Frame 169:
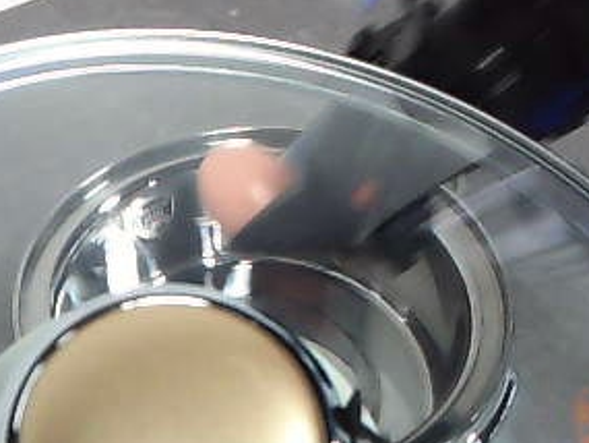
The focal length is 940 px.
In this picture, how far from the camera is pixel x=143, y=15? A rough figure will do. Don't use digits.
eight hundred seventy millimetres

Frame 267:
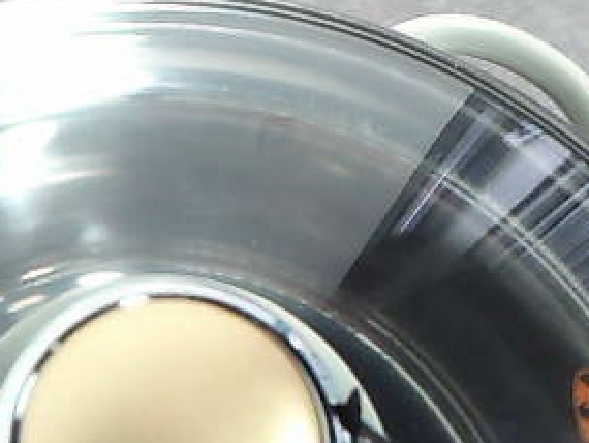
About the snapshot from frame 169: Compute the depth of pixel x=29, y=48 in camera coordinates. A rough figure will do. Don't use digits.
two hundred nine millimetres

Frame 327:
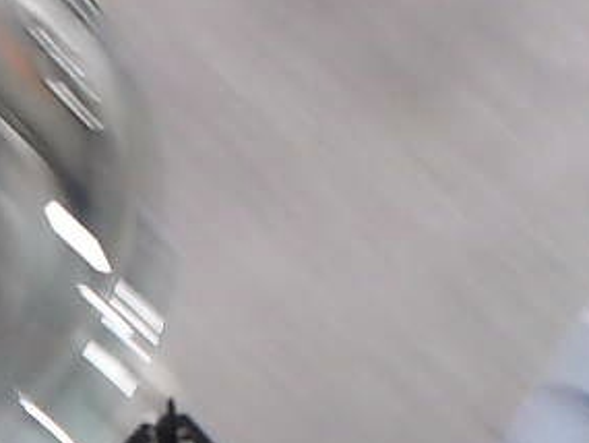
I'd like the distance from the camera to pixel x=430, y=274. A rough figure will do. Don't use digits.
five hundred twenty-seven millimetres

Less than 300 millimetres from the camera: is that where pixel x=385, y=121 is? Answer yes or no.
no

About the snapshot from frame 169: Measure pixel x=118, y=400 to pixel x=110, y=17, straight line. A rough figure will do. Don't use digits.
eight hundred four millimetres

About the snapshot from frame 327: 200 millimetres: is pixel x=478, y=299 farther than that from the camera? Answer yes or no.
yes

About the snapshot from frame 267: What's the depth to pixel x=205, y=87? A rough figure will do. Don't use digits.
two hundred twenty millimetres

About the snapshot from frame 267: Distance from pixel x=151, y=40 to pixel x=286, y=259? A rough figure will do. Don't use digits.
sixty-one millimetres

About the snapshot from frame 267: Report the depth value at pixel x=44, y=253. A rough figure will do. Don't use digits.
two hundred eighteen millimetres

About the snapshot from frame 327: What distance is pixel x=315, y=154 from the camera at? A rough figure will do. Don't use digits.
five hundred forty-three millimetres

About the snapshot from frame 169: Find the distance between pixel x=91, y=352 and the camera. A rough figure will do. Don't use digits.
one hundred nine millimetres

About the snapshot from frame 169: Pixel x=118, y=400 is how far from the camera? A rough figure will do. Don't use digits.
one hundred six millimetres

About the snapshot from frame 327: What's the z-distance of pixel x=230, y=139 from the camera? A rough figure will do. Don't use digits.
five hundred twenty-eight millimetres

